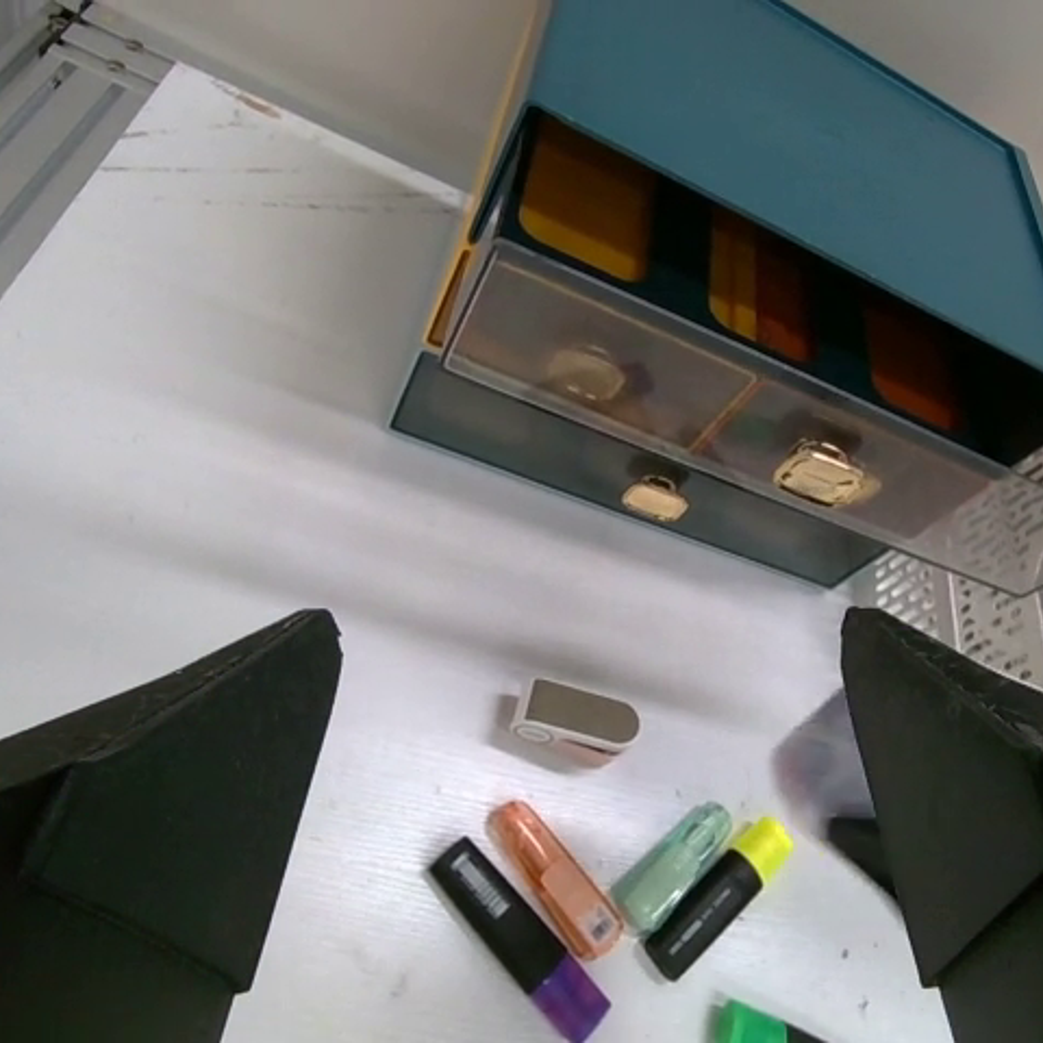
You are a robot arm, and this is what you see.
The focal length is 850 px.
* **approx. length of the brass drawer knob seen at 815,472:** 5.7 centimeters
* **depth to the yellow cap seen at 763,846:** 46.9 centimeters
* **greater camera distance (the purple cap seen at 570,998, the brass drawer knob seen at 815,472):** The brass drawer knob
